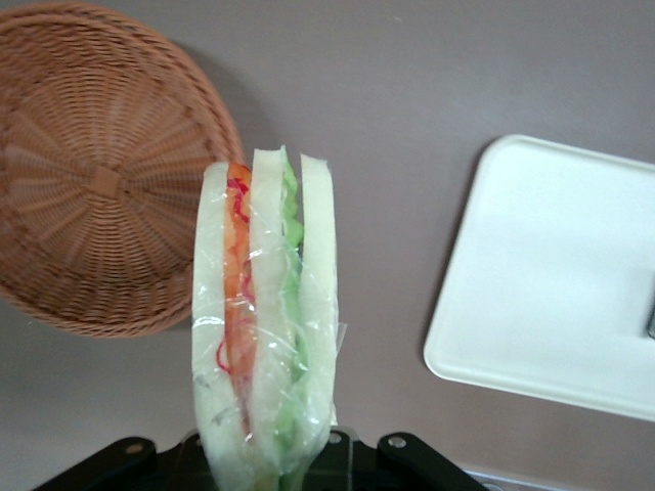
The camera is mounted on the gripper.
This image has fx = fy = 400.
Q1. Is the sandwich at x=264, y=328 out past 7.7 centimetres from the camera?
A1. yes

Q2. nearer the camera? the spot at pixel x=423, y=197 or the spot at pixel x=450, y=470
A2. the spot at pixel x=450, y=470

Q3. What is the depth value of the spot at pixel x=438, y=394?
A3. 45.8 centimetres

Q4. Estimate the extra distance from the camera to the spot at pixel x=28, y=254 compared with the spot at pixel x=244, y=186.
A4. 26.6 centimetres

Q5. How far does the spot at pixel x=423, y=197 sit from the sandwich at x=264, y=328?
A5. 32.1 centimetres

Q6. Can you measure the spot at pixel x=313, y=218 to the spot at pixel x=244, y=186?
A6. 2.7 centimetres

